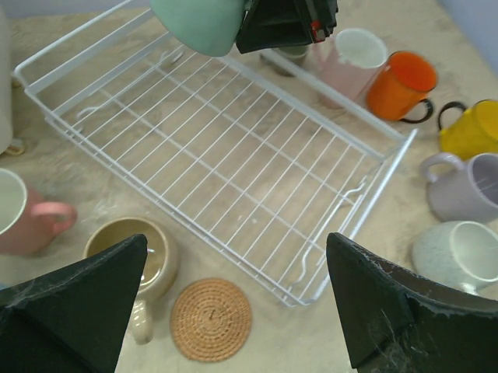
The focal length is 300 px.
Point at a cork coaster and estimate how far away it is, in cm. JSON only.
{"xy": [212, 316], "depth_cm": 37.6}
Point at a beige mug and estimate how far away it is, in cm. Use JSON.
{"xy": [163, 260], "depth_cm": 31.7}
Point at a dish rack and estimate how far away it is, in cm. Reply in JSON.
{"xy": [250, 166], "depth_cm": 47.4}
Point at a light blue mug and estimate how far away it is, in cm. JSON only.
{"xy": [206, 25], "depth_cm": 27.0}
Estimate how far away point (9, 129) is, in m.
0.360
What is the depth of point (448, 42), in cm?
67.6
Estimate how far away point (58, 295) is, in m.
0.080
